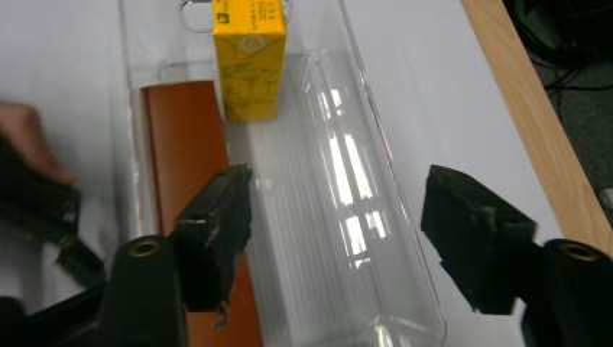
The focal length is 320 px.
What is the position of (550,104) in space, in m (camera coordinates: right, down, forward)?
(0.294, -0.082, 0.375)

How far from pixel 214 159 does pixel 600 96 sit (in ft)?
5.482

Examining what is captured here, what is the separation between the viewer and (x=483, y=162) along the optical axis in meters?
0.308

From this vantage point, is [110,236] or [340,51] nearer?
[110,236]

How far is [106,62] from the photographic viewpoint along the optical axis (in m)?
0.272

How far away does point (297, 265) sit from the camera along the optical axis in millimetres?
247

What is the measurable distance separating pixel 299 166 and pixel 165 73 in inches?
5.72

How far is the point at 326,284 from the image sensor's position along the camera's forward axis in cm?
24.7

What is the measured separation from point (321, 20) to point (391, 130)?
0.136m

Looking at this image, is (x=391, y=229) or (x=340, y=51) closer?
(x=391, y=229)

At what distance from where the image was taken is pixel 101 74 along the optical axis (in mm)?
268

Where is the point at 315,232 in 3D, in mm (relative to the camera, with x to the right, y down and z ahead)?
(8, 48, 258)

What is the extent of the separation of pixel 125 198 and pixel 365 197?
194 millimetres

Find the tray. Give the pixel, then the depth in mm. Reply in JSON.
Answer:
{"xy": [376, 180], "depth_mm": 282}

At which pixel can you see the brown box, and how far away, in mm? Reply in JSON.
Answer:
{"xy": [184, 152], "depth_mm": 196}

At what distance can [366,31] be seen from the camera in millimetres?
333

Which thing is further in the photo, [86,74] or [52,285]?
[86,74]

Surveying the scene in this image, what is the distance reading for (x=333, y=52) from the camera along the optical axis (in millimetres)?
314

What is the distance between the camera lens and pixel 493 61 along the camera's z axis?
15.00 inches

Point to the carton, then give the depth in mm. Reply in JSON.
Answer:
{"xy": [249, 61], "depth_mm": 195}
